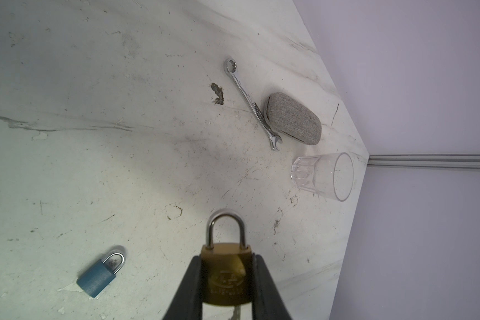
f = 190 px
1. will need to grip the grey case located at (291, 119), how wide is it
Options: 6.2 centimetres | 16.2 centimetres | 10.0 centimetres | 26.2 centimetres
6.2 centimetres
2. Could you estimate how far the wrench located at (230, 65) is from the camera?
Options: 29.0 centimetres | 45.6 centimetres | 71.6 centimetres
29.0 centimetres
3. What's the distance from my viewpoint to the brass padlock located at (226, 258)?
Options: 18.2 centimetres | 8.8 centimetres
8.8 centimetres
